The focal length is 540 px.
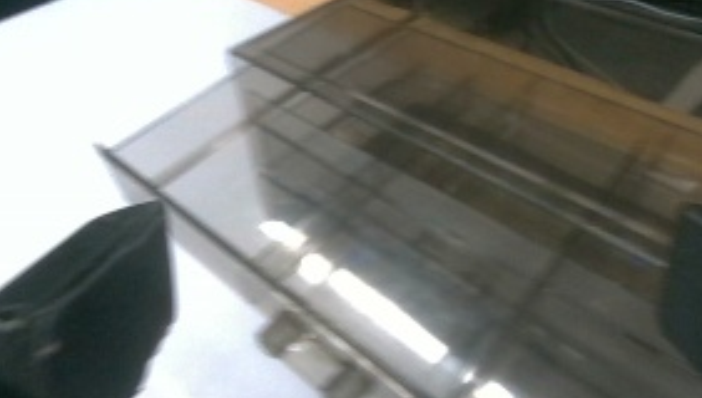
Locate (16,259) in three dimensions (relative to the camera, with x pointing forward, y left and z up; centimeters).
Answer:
(29.2, 17.9, -3.3)

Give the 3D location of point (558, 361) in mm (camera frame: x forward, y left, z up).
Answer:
(199, -77, -60)

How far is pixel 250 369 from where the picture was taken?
0.239 m

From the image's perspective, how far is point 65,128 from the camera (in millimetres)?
374

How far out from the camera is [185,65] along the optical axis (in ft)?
1.381

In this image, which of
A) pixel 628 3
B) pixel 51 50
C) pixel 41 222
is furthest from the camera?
pixel 628 3

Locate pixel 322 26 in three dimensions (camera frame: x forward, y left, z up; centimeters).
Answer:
(25.0, 1.3, 8.0)

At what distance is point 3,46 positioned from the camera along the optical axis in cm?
46.1

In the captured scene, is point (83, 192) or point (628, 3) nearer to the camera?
point (83, 192)

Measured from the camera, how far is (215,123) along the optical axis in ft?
0.746

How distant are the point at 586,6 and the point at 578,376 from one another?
16.7 cm

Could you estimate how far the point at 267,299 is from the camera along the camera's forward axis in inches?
6.30

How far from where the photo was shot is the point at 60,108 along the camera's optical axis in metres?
0.391

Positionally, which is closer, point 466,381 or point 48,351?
point 48,351

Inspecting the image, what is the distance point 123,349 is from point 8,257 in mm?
269

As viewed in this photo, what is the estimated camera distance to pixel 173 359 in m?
0.245

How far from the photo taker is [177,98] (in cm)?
39.1

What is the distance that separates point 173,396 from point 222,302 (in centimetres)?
4.9

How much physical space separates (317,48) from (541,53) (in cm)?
11.3

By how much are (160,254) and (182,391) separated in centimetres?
17.4

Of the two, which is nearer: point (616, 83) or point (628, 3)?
point (616, 83)

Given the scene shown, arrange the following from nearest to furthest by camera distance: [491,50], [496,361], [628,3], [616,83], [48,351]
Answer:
[48,351] < [496,361] < [616,83] < [491,50] < [628,3]

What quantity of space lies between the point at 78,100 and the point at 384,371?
35.3cm
